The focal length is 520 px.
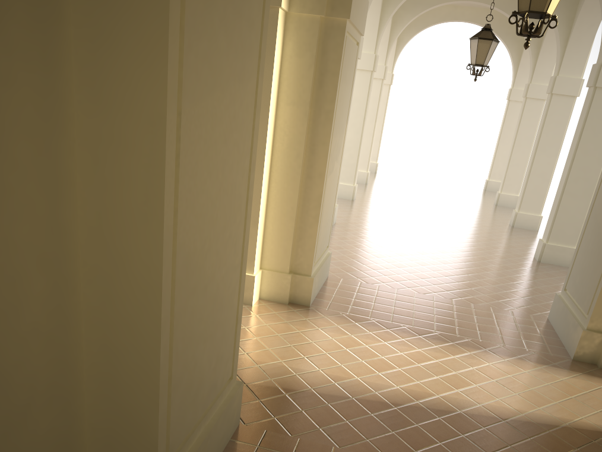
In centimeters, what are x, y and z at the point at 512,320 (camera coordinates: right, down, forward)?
(316, 140, 767)

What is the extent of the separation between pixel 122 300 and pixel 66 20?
1263mm

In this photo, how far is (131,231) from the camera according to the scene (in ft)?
8.32

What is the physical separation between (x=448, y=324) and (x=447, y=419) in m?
2.55

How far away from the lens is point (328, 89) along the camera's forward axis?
664 centimetres

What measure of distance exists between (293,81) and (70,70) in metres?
4.42

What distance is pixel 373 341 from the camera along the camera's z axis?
20.8 feet

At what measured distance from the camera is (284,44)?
21.5ft

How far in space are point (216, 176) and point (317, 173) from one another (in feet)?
12.7

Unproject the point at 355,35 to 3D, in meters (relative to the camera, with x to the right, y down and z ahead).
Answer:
(0.72, -2.46, 7.31)

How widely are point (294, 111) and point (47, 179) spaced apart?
4614mm

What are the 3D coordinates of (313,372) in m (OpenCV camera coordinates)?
(0.14, 1.55, 5.39)

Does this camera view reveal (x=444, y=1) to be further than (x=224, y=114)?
Yes

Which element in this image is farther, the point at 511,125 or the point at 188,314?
the point at 511,125

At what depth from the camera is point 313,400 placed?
4.85 metres

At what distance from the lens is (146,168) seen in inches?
96.4

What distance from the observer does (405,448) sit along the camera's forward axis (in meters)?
4.26

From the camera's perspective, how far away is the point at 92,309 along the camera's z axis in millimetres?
2679

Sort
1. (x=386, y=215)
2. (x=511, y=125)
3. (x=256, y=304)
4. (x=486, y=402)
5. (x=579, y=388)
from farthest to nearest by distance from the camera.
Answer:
1. (x=511, y=125)
2. (x=386, y=215)
3. (x=256, y=304)
4. (x=579, y=388)
5. (x=486, y=402)

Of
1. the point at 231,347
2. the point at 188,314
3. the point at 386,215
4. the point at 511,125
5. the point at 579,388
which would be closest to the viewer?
the point at 188,314

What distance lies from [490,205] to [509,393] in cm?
1402

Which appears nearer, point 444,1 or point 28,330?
point 28,330

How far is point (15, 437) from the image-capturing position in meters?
2.28
